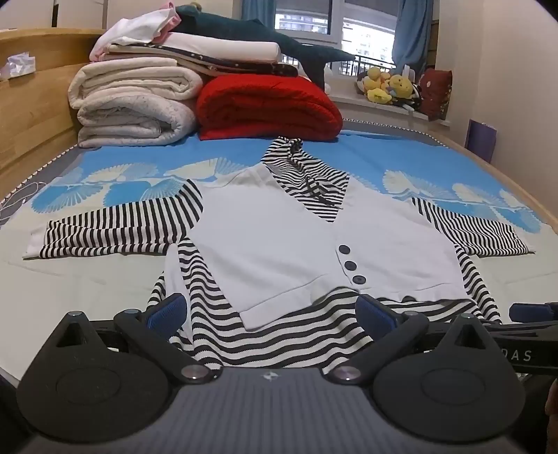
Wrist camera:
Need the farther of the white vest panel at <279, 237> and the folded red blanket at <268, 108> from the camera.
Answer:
folded red blanket
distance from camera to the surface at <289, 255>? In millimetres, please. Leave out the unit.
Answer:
424
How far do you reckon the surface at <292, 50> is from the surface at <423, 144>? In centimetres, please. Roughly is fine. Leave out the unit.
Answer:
87
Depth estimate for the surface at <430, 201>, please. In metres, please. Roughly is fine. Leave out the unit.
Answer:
0.64
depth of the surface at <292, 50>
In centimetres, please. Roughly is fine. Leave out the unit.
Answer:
97
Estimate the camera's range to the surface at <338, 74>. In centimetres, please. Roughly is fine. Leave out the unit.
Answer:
207
